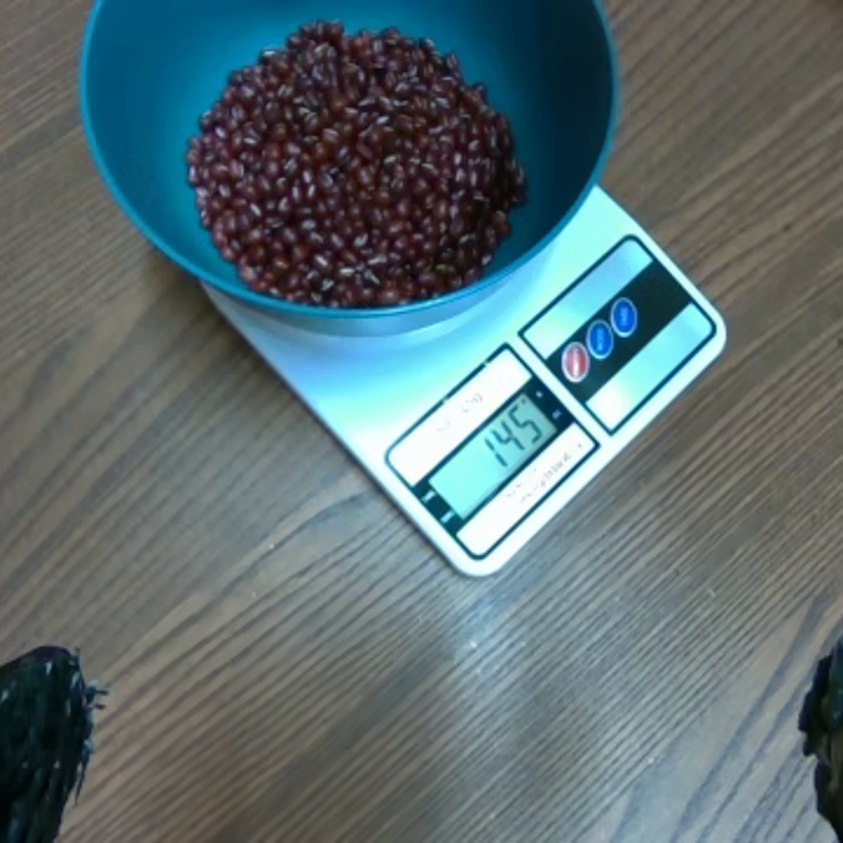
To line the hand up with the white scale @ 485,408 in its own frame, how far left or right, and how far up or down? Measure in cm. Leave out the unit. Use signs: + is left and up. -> [-1.0, -5.3]
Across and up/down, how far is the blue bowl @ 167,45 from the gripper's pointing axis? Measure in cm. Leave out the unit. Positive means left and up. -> [+10.3, +7.5]
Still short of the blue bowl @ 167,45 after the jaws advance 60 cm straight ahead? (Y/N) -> N.
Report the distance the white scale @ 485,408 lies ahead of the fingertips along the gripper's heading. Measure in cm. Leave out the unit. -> 19.9
